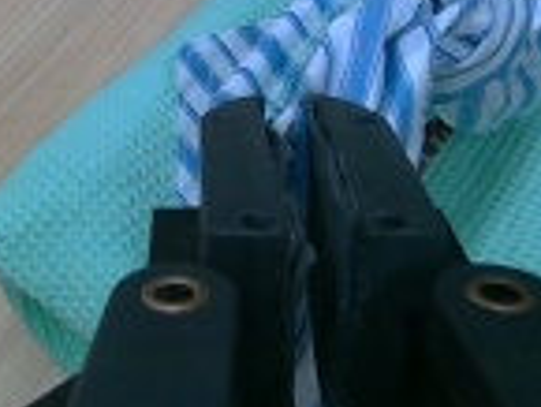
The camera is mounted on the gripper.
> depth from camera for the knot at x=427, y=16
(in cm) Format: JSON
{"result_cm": 10.4}
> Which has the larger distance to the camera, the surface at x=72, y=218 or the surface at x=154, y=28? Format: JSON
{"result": "surface at x=154, y=28"}
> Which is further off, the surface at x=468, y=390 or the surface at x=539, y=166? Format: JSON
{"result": "surface at x=539, y=166"}
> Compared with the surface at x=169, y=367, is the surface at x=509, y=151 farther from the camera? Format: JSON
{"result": true}
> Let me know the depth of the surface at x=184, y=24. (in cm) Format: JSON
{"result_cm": 20.2}
